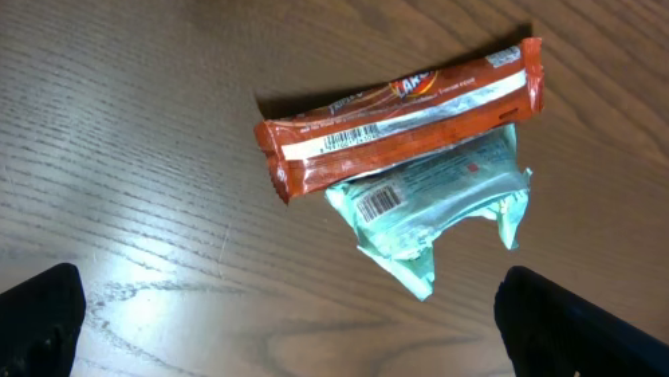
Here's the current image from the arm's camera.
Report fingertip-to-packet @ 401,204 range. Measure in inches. 6.4
